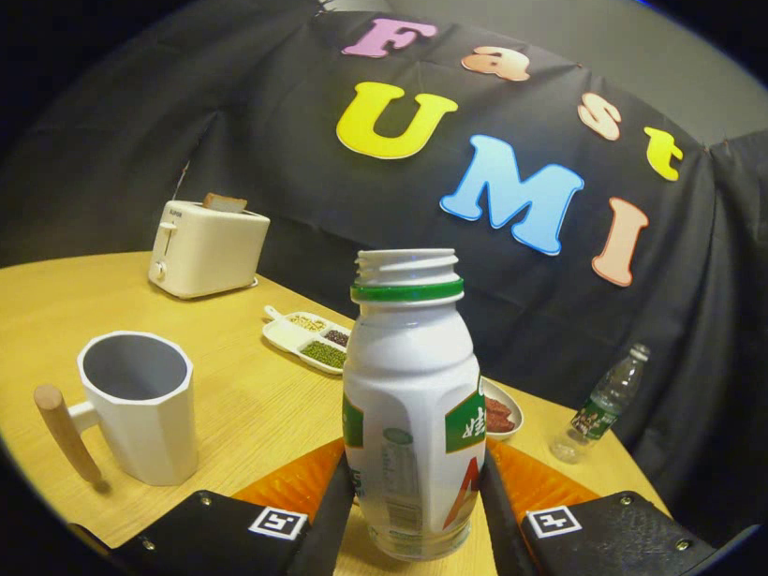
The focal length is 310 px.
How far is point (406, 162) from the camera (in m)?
0.762
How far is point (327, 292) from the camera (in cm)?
85.5
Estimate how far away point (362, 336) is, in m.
0.102
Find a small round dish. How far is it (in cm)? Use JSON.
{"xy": [501, 393], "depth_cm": 49.6}
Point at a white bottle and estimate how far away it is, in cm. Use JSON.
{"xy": [414, 412], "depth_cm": 9.3}
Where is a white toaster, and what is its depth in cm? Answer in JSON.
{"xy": [206, 255], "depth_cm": 44.7}
